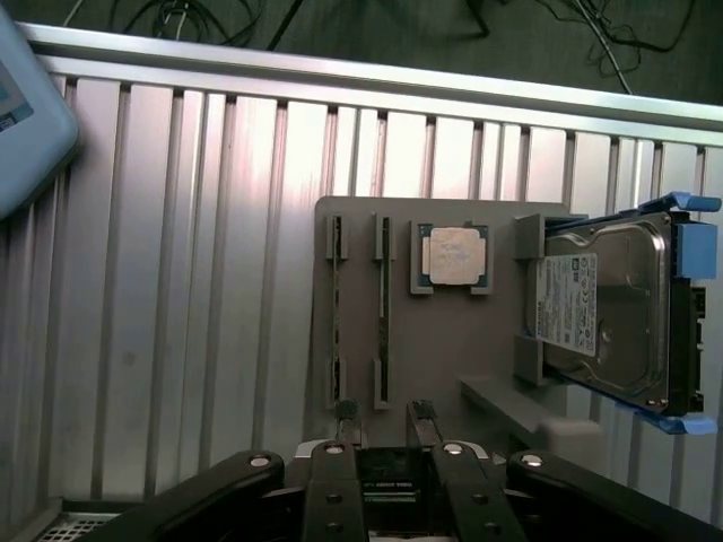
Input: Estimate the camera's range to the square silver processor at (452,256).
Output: 33.9 cm, roughly.
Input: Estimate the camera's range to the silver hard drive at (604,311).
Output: 25.4 cm, roughly.
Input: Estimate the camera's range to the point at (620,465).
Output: 37.6 cm, roughly.
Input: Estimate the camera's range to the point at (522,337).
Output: 34.5 cm, roughly.
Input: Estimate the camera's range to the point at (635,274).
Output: 23.0 cm, roughly.
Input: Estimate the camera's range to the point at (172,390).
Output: 34.1 cm, roughly.
